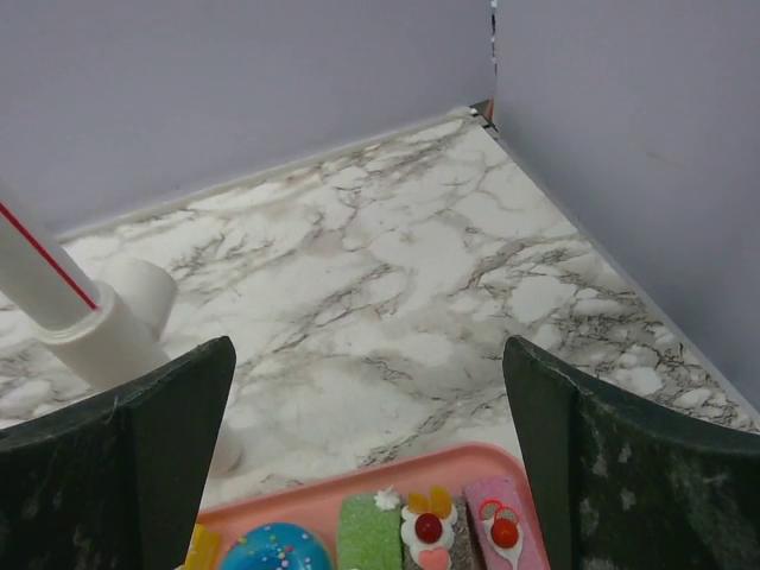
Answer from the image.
Identify whether the white pipe @ [40, 278] is left or right of the gripper in the image.
Left.

Along the gripper's pointing direction, how far is the fingertip plane from the white pipe @ [40, 278]? Use cm. No need to be exact. Spell it out.
Three centimetres.

Sideways move to line up with the pink cake @ [507, 543], please. Use cm. No need to be exact. Spell it out.
Seven centimetres right.

Which way to the pink tray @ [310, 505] from the tool tip, left or right?
Left.

From the tips of the fingers, how far is it to the blue doughnut? Use cm. No need to be exact. Spell it out.
Seventeen centimetres.

Is the green cake @ [368, 529] less than 9 centimetres from the gripper's fingertips? Reply YES or NO.
NO.

